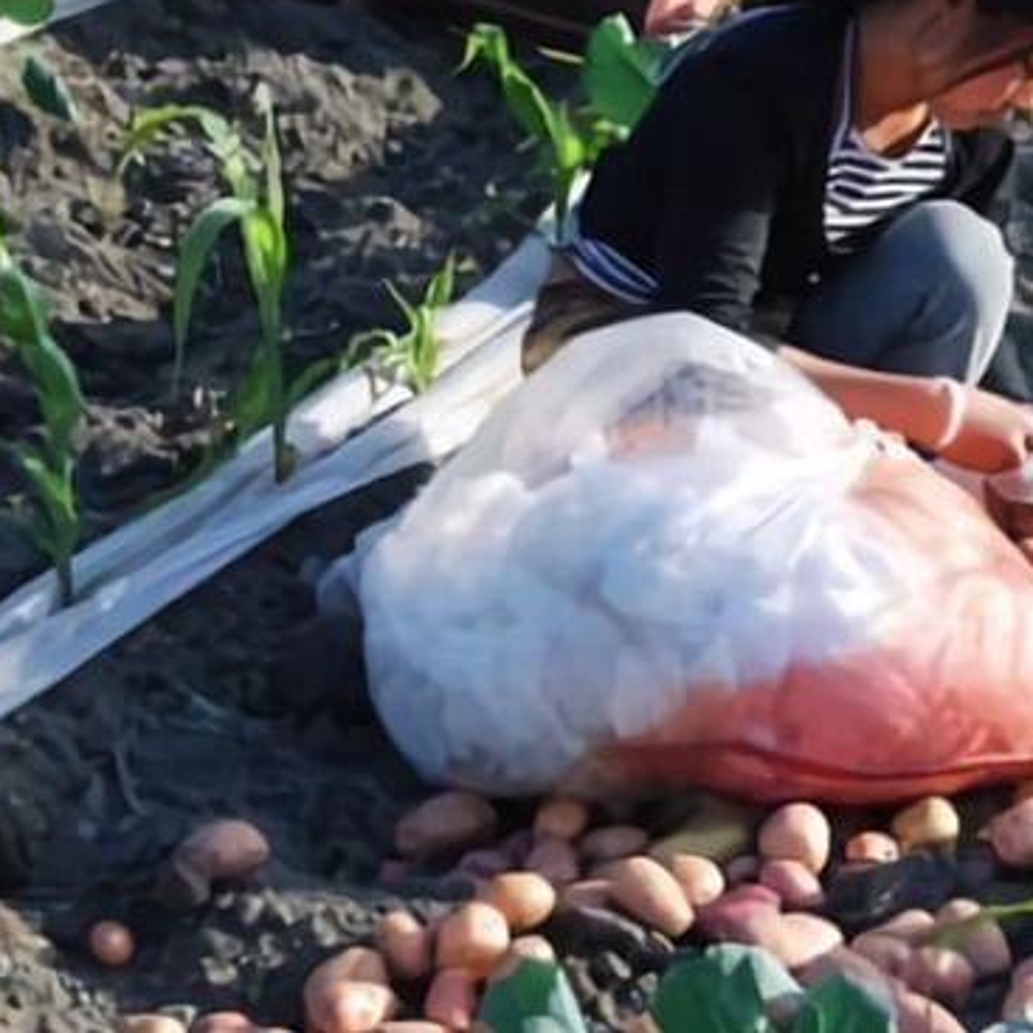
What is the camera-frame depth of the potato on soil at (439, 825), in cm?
239.6
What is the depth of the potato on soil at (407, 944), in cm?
221.5
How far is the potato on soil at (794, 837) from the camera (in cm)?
234.6
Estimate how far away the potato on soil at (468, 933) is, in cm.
218.9
